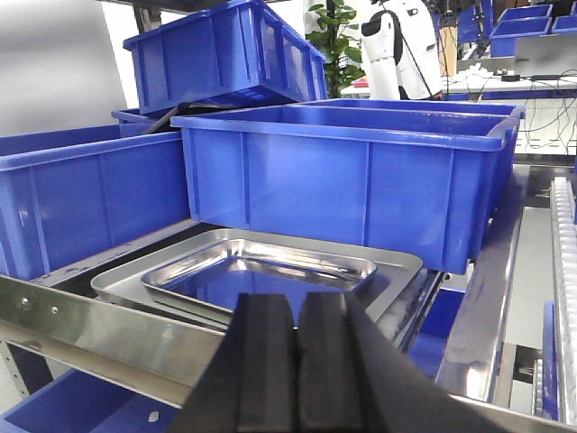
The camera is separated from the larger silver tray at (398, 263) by 549 mm.
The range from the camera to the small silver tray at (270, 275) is 565 mm.
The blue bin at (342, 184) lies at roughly 580 mm from the camera.
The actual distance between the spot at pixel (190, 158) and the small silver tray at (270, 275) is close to 266 mm.
